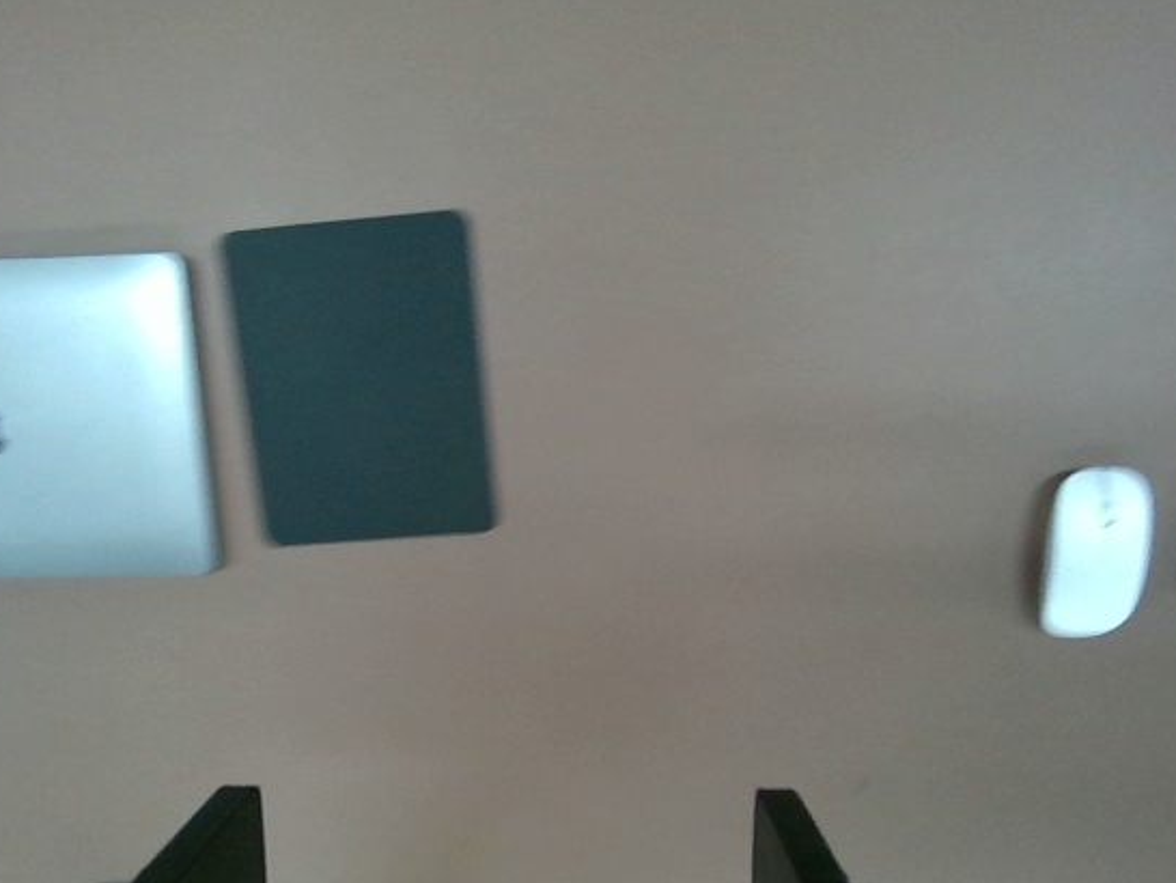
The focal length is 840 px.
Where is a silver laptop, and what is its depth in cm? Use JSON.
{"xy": [33, 412], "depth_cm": 55.1}
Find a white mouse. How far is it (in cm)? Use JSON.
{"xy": [1101, 509], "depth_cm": 52.5}
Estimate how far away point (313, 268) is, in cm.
53.0
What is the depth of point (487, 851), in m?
0.618
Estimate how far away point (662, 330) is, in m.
0.534
